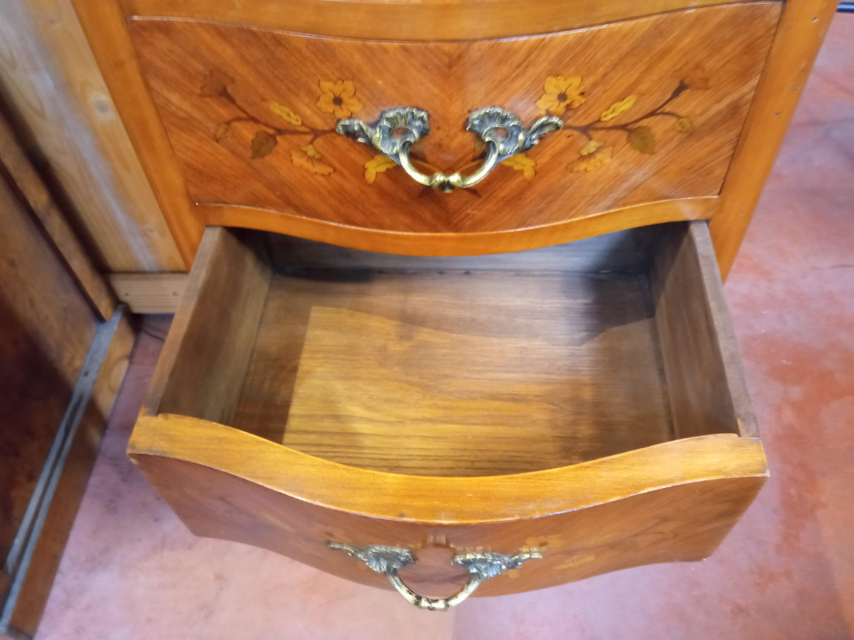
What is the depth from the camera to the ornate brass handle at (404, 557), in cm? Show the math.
Edge pixels: (329, 548), (542, 556)
Physical size across the line of sight ≈ 14.5 cm
Apparent size = √((542 − 329)² + (556 − 548)²) = 213 px
Focal length ≈ 670 px
Depth = focal length × physical size / apparent size = 670 × 14.5 / 213 = 45.6 cm
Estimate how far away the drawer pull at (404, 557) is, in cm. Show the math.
Edge pixels: (330, 548), (542, 556)
Physical size across the line of sight ≈ 14.4 cm
Apparent size = √((542 − 330)² + (556 − 548)²) = 212 px
Depth = focal length × physical size / apparent size = 670 × 14.4 / 212 = 45.5 cm
